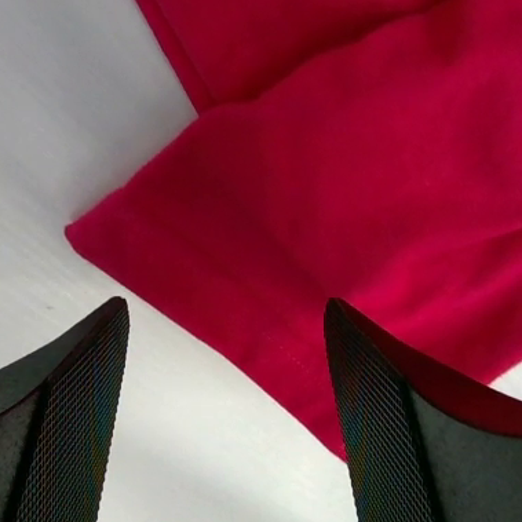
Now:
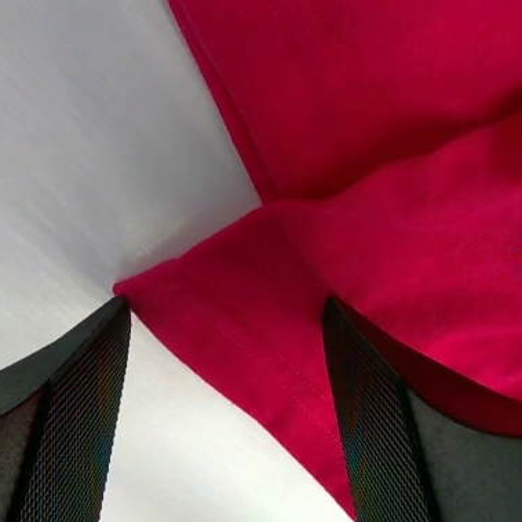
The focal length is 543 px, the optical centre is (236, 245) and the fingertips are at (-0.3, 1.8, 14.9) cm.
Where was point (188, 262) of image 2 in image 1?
[136, 190]
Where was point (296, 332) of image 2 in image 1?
[255, 258]
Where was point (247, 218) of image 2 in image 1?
[185, 133]
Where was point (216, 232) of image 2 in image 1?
[156, 150]
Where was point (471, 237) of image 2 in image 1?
[416, 138]
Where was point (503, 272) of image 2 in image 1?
[452, 173]
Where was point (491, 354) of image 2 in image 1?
[451, 268]
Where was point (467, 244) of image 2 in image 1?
[412, 146]
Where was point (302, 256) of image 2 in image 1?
[247, 171]
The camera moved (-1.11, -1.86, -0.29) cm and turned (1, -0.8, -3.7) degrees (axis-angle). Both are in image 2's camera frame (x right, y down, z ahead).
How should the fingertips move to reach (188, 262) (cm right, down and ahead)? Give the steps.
In image 1: (136, 190)
Lens distortion: small
With the camera's turn undone = (136, 190) rotated by (-1, 0.8, 3.7) degrees = (147, 194)
Parallax in y = 194 - 262 = -68 px
Pixels from centre = 194 - 245 = -51 px
Depth = (focal length * move down - pixels from centre * move ahead) / parallax = (543 * (-1.86) - (-51) * (-0.29)) / (-68) = (-1009.98 - 14.79) / (-68) = -1024.77 / (-68) = 15.1 cm
Right of the camera = (x - centre x) * depth / focal length = (188 - 236) * 15.1 / 543 = -1.3 cm
Down from the camera = (y - centre y) * depth / focal length = (262 - 245) * 15.1 / 543 = 0.5 cm
From the fingertips = (right, down, depth) - fingertips = (-1.3, 0.5, 15.1) - (-0.3, 1.8, 14.9) = (-1.0, -1.3, 0.2) cm
Between the fingers? maybe
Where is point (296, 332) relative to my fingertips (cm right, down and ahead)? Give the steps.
In image 1: (255, 258)
Lens distortion: small
With the camera's turn undone = (255, 258) rotated by (-1, 0.8, 3.7) degrees = (261, 269)
Parallax in y = 269 - 332 = -63 px
Pixels from centre = 269 - 245 = 24 px
Depth = (focal length * move down - pixels from centre * move ahead) / parallax = (543 * (-1.86) - 24 * (-0.29)) / (-63) = (-1009.98 - (-6.96)) / (-63) = -1003.02 / (-63) = 15.9 cm
Right of the camera = (x - centre x) * depth / focal length = (296 - 236) * 15.9 / 543 = 1.8 cm
Down from the camera = (y - centre y) * depth / focal length = (332 - 245) * 15.9 / 543 = 2.5 cm
From the fingertips = (right, down, depth) - fingertips = (1.8, 2.5, 15.9) - (-0.3, 1.8, 14.9) = (2.1, 0.7, 1.0) cm
Between the fingers? maybe
